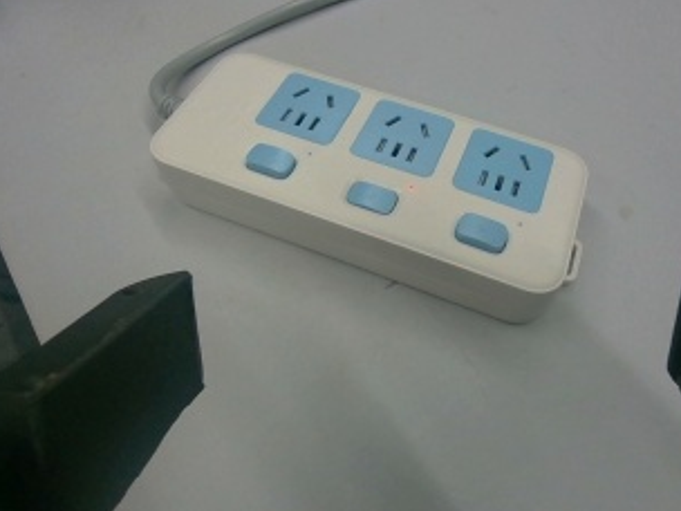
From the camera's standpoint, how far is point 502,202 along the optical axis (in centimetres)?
17.5

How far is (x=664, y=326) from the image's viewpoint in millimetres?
178

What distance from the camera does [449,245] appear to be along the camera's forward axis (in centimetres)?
16.8

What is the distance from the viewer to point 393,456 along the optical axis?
6.32 inches

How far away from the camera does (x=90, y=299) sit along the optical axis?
0.647 feet

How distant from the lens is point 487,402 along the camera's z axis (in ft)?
0.549

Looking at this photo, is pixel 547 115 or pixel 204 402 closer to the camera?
pixel 204 402

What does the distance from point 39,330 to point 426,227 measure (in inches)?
5.81

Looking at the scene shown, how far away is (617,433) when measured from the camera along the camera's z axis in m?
0.159

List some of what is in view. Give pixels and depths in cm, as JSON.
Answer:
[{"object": "power strip", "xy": [370, 180], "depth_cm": 18.3}]

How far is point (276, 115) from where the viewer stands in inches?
7.99

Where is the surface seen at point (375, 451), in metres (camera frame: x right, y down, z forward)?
(0.012, 0.065, 0.162)

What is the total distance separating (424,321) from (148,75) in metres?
0.193

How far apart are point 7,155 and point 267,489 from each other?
192 mm

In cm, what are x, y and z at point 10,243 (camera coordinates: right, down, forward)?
(-13.4, -0.5, 21.2)

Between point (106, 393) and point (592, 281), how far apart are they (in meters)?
0.181

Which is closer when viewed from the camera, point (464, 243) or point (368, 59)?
point (464, 243)

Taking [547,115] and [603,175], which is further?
[547,115]
